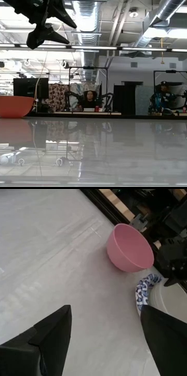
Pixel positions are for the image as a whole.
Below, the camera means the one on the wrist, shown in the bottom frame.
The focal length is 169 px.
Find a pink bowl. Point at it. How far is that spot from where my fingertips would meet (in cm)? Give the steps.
Where the fingertips would meet: at (106, 313), depth: about 11.0 cm
Pink bowl: at (131, 247), depth: about 51.9 cm
Ahead = object depth - fingertip depth = 51.9 - 11.0 = 40.9 cm
Right of the fingertips: about 11.4 cm
Down from the fingertips: about -13.2 cm
Total distance = sqrt(ahead^2 + right^2 + down^2) = sqrt(40.9^2 + 11.4^2 + (-13.2)^2) = 44.5 cm
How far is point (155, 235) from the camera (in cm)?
55.2
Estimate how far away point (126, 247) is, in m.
0.522
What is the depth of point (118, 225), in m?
0.475
